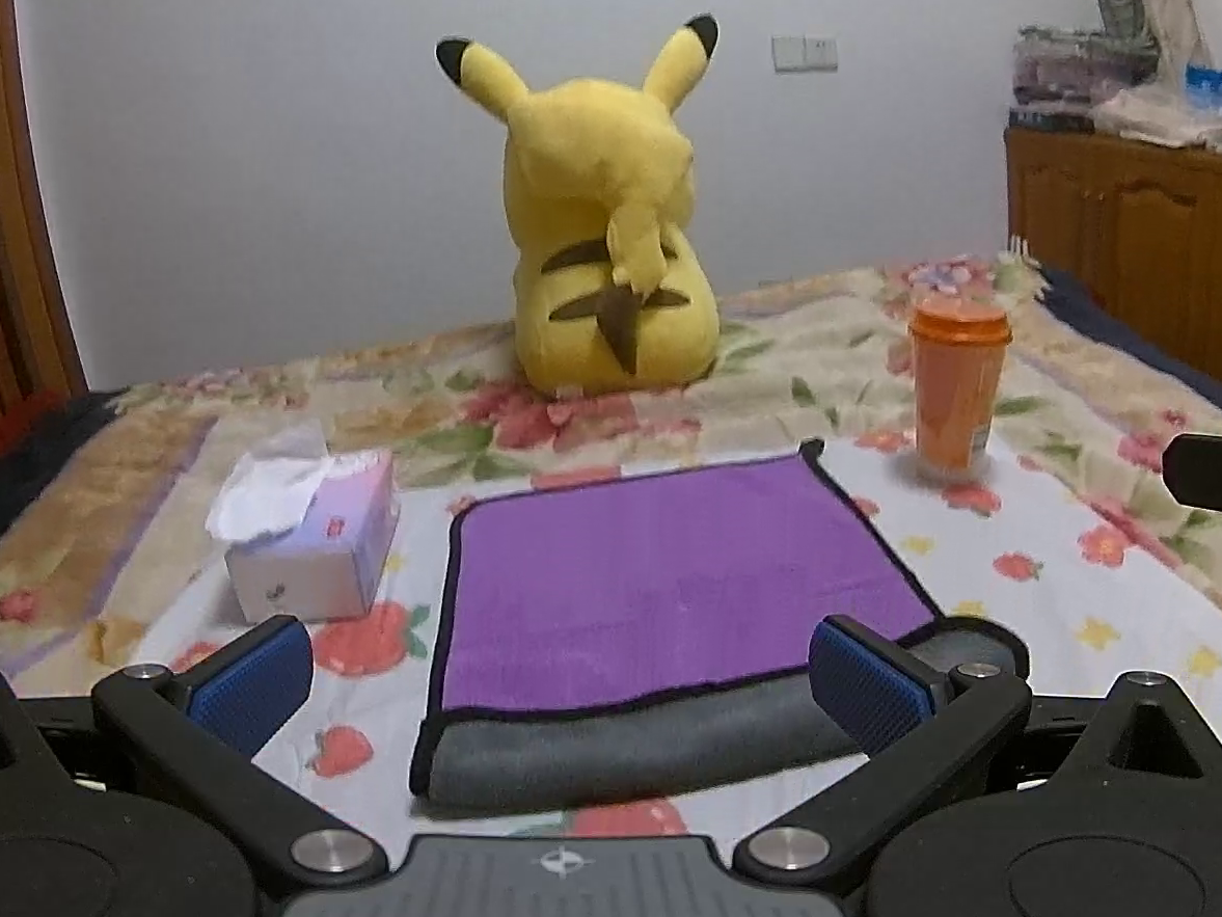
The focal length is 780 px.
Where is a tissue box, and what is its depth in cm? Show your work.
Location: (319, 570)
Edges: (304, 517), (369, 608)
Size in pixels = √((369 − 304)² + (608 − 517)²) = 112 px
True size ≈ 7.4 cm
Depth = focal length × true size ÷ size in pixels = 780 × 7.4 ÷ 112 = 51.5 cm
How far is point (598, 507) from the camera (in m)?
0.592
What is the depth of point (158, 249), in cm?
174.2
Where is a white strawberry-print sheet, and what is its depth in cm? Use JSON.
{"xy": [1011, 547], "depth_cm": 46.9}
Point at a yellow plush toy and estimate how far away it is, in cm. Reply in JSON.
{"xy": [613, 294], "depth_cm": 80.0}
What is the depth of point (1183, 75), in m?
1.259
